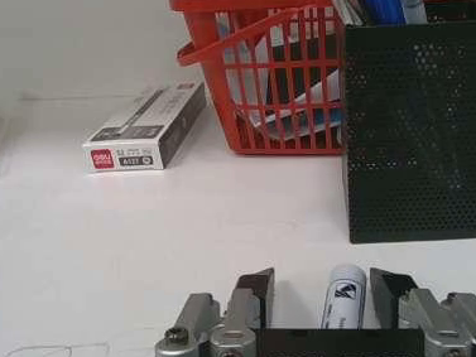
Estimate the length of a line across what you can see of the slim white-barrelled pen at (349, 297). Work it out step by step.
True size ≈ 1.6 cm
Edges: (326, 295), (365, 299)
Size in pixels = √((365 − 326)² + (299 − 295)²) = 39 px
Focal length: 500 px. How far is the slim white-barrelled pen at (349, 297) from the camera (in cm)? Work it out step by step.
Depth = focal length × true size ÷ size in pixels = 500 × 1.6 ÷ 39 = 20.5 cm
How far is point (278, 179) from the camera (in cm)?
32.6
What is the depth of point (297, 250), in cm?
25.5
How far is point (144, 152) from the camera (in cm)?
35.0
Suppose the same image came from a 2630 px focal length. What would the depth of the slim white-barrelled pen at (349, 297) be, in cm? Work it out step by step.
Depth = focal length × true size ÷ size in pixels = 2630 × 1.6 ÷ 39 = 107.9 cm
